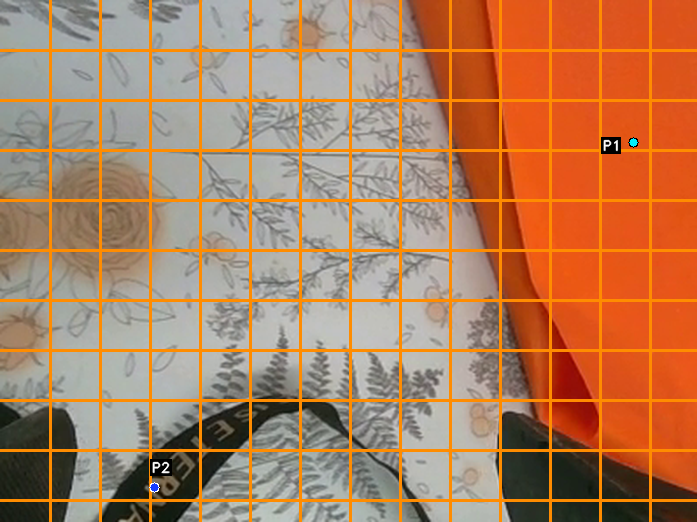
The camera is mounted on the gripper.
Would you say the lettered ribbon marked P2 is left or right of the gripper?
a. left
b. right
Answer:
a
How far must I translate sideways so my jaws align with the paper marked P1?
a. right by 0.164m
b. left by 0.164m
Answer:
a
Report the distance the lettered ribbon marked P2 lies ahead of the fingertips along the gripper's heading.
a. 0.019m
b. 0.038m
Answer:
b
